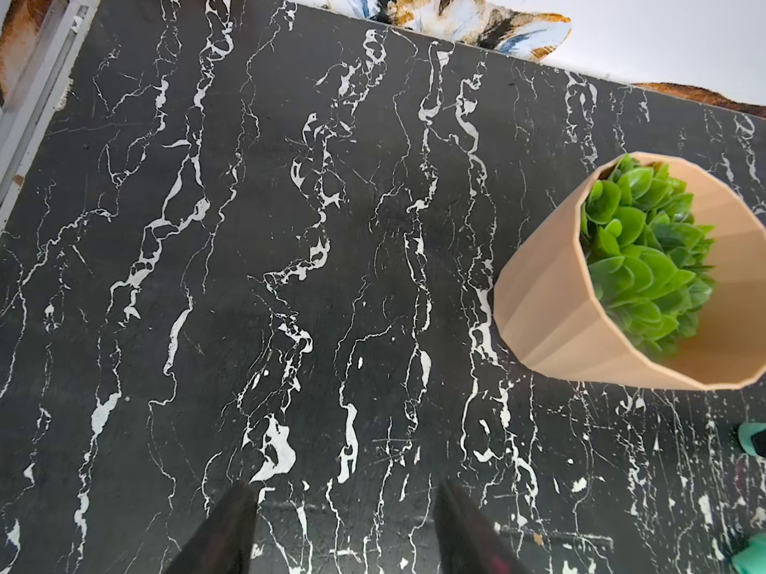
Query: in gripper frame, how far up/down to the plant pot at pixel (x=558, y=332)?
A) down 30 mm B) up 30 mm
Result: A
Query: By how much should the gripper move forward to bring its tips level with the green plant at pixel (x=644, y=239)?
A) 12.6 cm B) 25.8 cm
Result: A
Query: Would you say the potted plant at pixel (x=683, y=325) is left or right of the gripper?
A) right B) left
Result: A
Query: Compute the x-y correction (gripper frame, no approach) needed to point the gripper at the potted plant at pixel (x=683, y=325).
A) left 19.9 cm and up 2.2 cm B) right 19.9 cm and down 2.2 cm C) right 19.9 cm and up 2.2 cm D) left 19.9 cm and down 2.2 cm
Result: B
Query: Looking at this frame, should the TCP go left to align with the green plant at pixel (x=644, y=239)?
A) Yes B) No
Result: B
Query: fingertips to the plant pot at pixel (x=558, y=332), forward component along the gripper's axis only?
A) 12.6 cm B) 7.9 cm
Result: A
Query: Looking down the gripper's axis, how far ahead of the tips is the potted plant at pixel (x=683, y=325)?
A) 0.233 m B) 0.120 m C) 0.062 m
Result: B
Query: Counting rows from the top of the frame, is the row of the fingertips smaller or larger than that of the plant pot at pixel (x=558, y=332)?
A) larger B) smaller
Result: A
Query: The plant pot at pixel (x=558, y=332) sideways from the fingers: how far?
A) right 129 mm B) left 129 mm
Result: A
